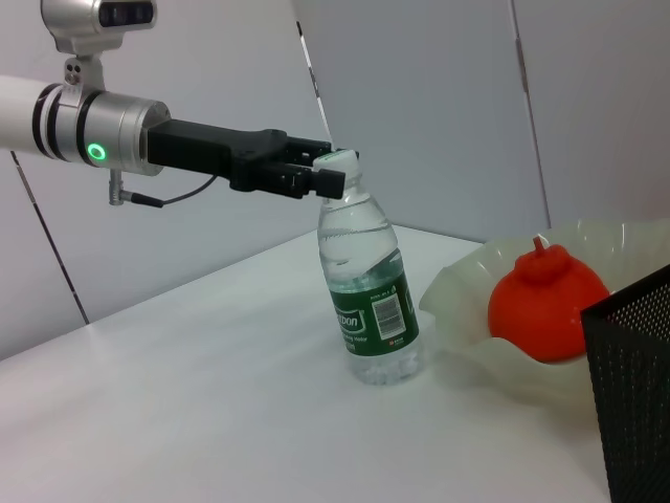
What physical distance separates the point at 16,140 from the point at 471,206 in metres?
0.455

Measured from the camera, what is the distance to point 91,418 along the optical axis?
0.567 meters

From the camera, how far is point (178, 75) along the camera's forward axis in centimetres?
81.3

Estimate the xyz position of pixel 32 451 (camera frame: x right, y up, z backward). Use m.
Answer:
(-0.260, -0.167, -0.539)

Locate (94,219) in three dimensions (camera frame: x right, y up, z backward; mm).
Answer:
(-315, 43, -815)

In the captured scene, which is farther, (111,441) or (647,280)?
(111,441)

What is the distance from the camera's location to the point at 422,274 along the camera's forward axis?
679mm

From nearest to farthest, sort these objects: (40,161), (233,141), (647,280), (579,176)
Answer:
(647,280) < (233,141) < (579,176) < (40,161)

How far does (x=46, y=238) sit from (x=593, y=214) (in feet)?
2.080

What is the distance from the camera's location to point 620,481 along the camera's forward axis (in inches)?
12.21

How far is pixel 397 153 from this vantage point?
796mm

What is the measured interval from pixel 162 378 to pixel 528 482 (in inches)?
14.62

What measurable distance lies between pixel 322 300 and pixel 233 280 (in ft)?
0.630

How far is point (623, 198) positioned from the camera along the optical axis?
530mm

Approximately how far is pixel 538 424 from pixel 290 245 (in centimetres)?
56.7

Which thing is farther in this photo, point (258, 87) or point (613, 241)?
point (258, 87)

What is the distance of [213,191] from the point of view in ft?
2.865

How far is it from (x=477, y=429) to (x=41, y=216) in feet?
2.024

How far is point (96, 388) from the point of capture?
624 millimetres

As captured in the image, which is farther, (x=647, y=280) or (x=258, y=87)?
(x=258, y=87)

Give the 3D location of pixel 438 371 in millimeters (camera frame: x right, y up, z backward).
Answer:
(74, -91, -487)

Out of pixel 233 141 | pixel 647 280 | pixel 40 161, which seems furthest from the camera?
pixel 40 161

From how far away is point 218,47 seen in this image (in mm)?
829
